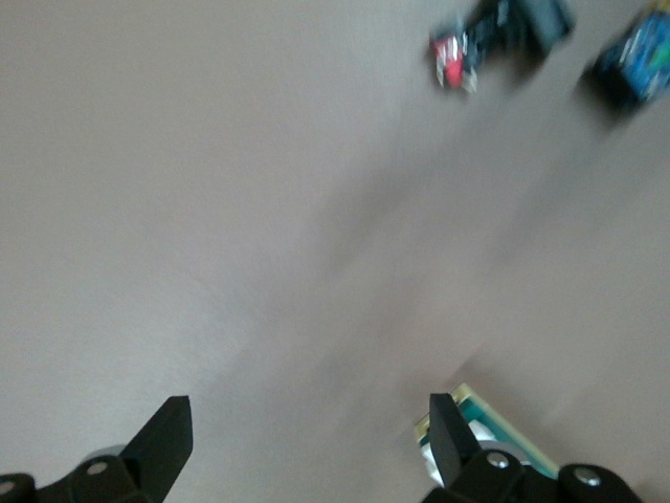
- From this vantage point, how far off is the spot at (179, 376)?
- Approximately 26.8 cm
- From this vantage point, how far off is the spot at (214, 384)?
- Approximately 26.7 cm
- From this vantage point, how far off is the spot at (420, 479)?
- Approximately 27.3 cm
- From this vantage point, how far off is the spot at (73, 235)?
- Approximately 25.5 cm
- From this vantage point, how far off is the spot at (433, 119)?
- Approximately 23.2 cm
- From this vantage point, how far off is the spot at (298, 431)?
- Approximately 27.1 cm
